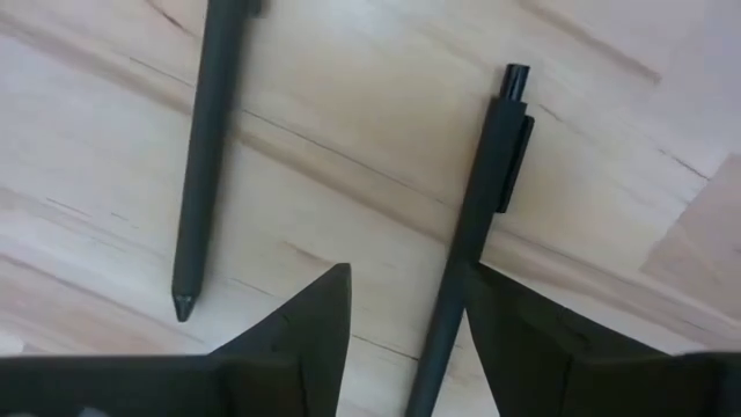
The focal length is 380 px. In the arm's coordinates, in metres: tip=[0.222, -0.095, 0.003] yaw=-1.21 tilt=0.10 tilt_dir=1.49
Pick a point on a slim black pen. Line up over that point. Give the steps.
Slim black pen: at (469, 249)
Going straight down, the gripper lands at: (408, 250)
Error right in the image ≈ 0.019 m
Error up in the image ≈ 0.002 m
Image right, in the arm's axes = (cos(yaw), sin(yaw)) = (cos(-1.21), sin(-1.21)) = (0.353, -0.936)
Image up, in the arm's axes = (-sin(yaw), cos(yaw)) = (0.936, 0.353)
Move = error right × image right + error up × image up = 0.019 × (0.353, -0.936) + 0.002 × (0.936, 0.353) = (0.009, -0.017) m
New position = tip + move = (0.222, -0.095) + (0.009, -0.017) = (0.231, -0.112) m
Distance to move = √(0.009² + (-0.017)²) = 0.019 m
Lined up already (within 0.02 m)? 0.019 < 0.02, so yes
